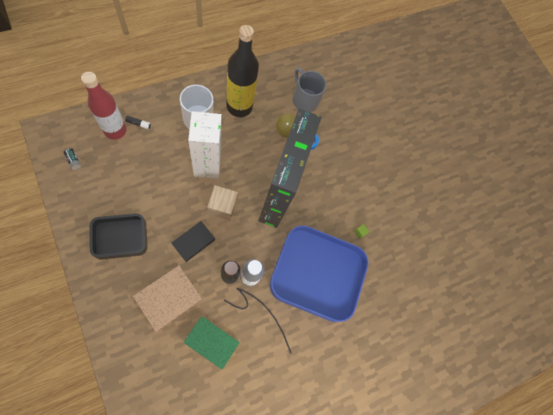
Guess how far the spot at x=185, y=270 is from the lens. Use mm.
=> 991 mm
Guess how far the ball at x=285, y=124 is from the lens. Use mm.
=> 1083 mm
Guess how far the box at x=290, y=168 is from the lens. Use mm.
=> 809 mm
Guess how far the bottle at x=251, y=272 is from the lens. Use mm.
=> 870 mm
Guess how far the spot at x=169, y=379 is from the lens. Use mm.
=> 913 mm
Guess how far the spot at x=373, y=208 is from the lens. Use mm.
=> 1111 mm
